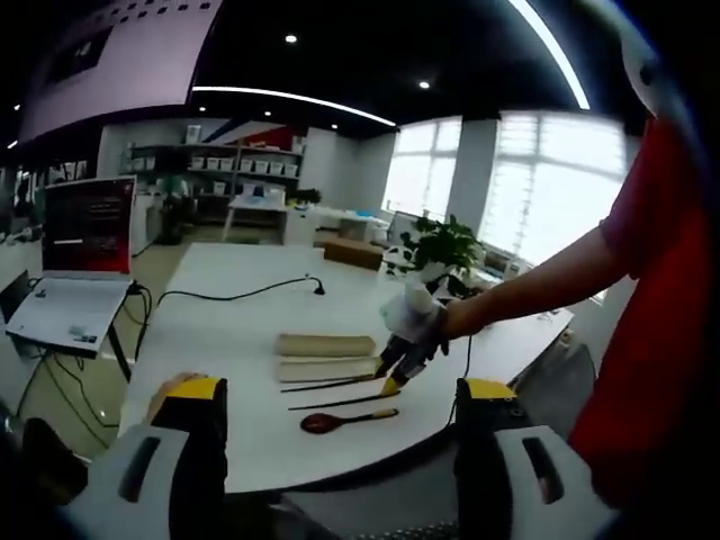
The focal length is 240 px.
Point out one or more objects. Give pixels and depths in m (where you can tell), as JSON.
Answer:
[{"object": "plant", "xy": [444, 242], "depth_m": 1.135}, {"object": "spoon", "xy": [338, 421], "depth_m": 0.353}, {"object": "laptop", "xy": [79, 242]}]

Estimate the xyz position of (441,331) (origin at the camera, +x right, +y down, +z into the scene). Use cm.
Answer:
(13.4, 8.8, 33.3)

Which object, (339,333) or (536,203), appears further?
(536,203)

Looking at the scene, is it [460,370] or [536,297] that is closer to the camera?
[536,297]

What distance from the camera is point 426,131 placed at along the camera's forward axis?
360.5cm

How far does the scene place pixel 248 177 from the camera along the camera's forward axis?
489.1 centimetres

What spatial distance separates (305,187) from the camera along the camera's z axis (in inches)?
218.55

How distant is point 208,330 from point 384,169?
502.0cm

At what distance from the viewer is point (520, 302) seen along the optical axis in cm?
27.7

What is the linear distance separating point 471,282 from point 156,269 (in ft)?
10.961

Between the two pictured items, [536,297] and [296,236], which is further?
[296,236]

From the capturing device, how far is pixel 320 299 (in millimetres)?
798

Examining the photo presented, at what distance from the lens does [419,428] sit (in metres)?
0.361

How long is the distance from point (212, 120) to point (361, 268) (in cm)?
582.5

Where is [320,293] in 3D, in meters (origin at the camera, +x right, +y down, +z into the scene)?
(-0.113, 0.072, 0.839)

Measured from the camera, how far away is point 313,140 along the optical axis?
5.293 metres

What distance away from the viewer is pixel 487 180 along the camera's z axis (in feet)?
8.239

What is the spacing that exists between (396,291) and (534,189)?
2314mm
